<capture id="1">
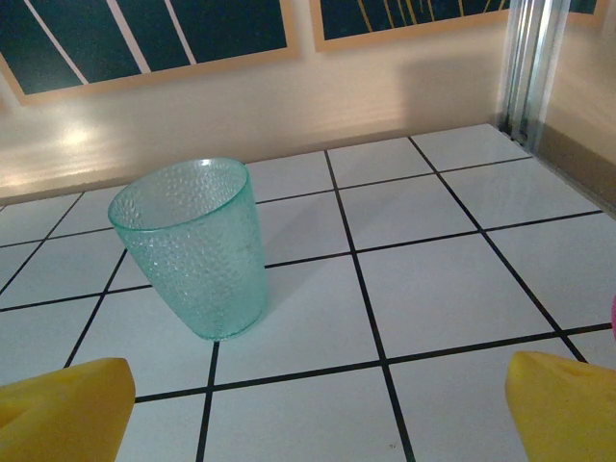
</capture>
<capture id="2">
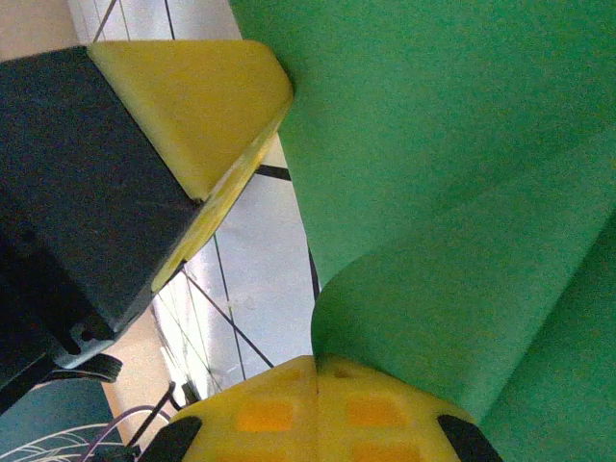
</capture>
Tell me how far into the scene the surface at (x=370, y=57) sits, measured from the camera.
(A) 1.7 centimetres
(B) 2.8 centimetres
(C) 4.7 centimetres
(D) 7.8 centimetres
D
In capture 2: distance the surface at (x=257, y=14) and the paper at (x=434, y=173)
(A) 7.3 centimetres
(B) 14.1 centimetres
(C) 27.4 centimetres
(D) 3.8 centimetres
A
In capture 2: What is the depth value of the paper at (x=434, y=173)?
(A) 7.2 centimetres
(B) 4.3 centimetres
A
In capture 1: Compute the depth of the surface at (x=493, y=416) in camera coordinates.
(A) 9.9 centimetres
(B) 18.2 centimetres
B
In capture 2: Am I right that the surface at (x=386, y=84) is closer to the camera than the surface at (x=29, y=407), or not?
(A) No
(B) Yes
B
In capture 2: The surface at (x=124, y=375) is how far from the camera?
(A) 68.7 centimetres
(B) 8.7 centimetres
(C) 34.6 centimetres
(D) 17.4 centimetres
A
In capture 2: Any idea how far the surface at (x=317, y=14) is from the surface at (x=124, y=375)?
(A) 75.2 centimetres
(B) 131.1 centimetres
A
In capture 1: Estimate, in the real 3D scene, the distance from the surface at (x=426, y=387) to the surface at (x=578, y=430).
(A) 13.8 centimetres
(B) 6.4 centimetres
A
